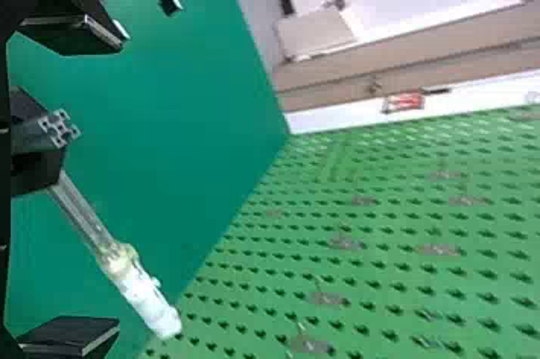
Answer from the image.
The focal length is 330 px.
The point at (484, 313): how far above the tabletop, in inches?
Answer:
0.0 inches
